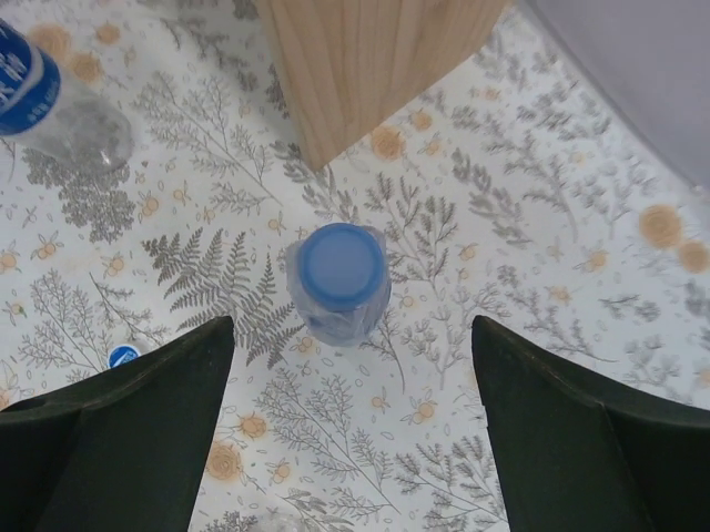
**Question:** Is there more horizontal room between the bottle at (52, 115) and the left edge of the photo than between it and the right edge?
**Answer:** no

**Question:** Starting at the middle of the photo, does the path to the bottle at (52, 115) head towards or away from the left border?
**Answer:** towards

